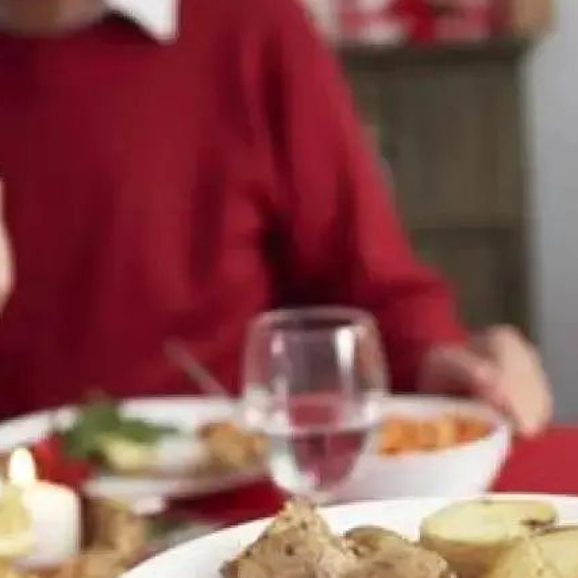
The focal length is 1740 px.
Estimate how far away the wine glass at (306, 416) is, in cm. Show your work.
Endpoints: (315, 307), (315, 502)
Physical size ≈ 13.8 cm
Apparent size = 502 - 307 = 195 px
Distance = focal length × physical size / apparent size = 1740 × 13.8 / 195 = 123.1 cm
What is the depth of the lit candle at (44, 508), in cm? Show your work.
Endpoints: (28, 449), (39, 569)
Physical size ≈ 7.6 cm
Apparent size = √((39 - 28)² + (569 - 449)²) = 121 px
Distance = focal length × physical size / apparent size = 1740 × 7.6 / 121 = 109.3 cm
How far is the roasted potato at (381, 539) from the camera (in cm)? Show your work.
Endpoints: (351, 551), (405, 536)
Physical size ≈ 2.6 cm
Apparent size = √((405 - 351)² + (551 - 536)²) = 56 px
Distance = focal length × physical size / apparent size = 1740 × 2.6 / 56 = 80.8 cm
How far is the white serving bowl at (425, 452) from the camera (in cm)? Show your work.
Endpoints: (339, 499), (510, 428)
Physical size ≈ 13.4 cm
Apparent size = √((510 - 339)² + (499 - 428)²) = 185 px
Distance = focal length × physical size / apparent size = 1740 × 13.4 / 185 = 126.0 cm
